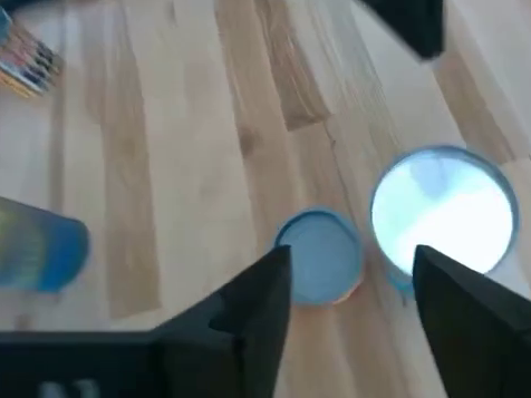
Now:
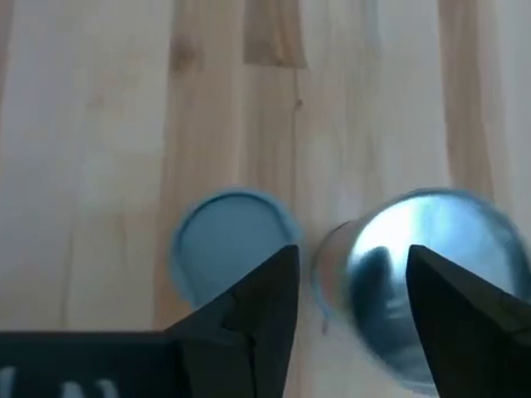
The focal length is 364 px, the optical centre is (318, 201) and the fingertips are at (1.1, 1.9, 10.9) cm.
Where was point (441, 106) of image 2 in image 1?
[443, 104]
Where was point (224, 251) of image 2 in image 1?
[307, 256]
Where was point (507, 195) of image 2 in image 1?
[527, 150]
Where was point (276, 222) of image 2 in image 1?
[336, 224]
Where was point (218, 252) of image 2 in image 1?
[302, 258]
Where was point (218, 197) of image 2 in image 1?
[291, 220]
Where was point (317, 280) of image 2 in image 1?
[386, 264]
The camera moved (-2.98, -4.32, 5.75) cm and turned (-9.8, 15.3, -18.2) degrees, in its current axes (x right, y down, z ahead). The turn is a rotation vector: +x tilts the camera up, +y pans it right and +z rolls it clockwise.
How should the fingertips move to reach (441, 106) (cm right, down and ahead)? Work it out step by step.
In image 1: (443, 104)
Lens distortion: small
Without the rotation = (443, 104) rotated by (9.8, -15.3, 18.2) degrees = (379, 72)
Shift in x = 379 − 441 = -62 px
Pixels from centre = 379 − 318 = 61 px
Depth = (focal length × move right − pixels from centre × move ahead) ÷ shift = (364 × (-2.98) − 61 × 5.75) ÷ (-62) = (-1084.72 − 350.75) ÷ (-62) = -1435.47 ÷ (-62) = 23.2 cm
Right of the camera = (x − centre x) × depth ÷ focal length = (441 − 318) × 23.2 ÷ 364 = 7.8 cm
Down from the camera = (y − centre y) × depth ÷ focal length = (106 − 201) × 23.2 ÷ 364 = -6.1 cm
From the fingertips = (right, down, depth) − fingertips = (7.8, -6.1, 23.2) − (1.1, 1.9, 10.9) = (6.7, -8.0, 12.3) cm
Between the fingers? no
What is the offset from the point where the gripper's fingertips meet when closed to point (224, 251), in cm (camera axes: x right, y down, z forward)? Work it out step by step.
In image 1: (307, 256)
Lens distortion: small
Without the rotation = (307, 256) rotated by (9.8, -15.3, 18.2) degrees = (201, 173)
Shift in y = 173 − 251 = -78 px
Pixels from centre = 173 − 201 = -28 px
Depth = (focal length × move down − pixels from centre × move ahead) ÷ shift = (364 × (-4.32) − (-28) × 5.75) ÷ (-78) = (-1572.48 − (-161)) ÷ (-78) = -1411.48 ÷ (-78) = 18.1 cm
Right of the camera = (x − centre x) × depth ÷ focal length = (224 − 318) × 18.1 ÷ 364 = -4.7 cm
Down from the camera = (y − centre y) × depth ÷ focal length = (251 − 201) × 18.1 ÷ 364 = 2.5 cm
From the fingertips = (right, down, depth) − fingertips = (-4.7, 2.5, 18.1) − (1.1, 1.9, 10.9) = (-5.8, 0.6, 7.2) cm
Between the fingers? no
